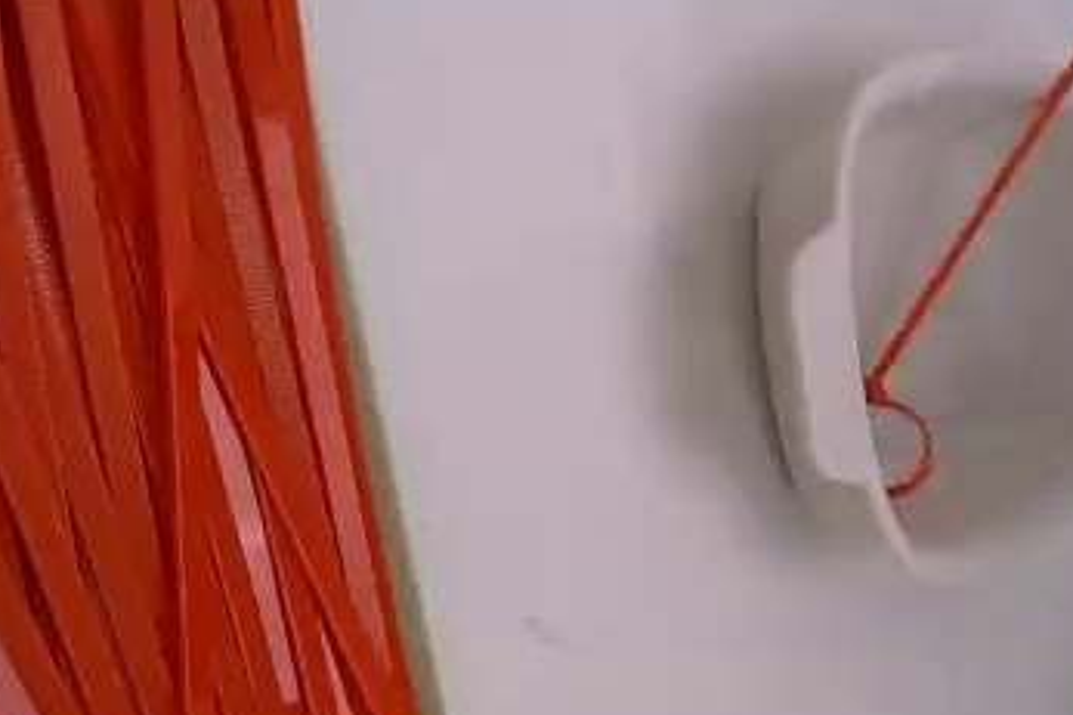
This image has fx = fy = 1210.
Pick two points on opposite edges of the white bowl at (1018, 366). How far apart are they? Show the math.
Actual size ≈ 14.5 cm
Edge pixels: (933, 57), (975, 566)
Size in pixels = sqrt((975 - 933)^2 + (566 - 57)^2) = 511 px
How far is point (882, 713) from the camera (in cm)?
39.1
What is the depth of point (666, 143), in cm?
30.7
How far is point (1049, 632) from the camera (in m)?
0.490
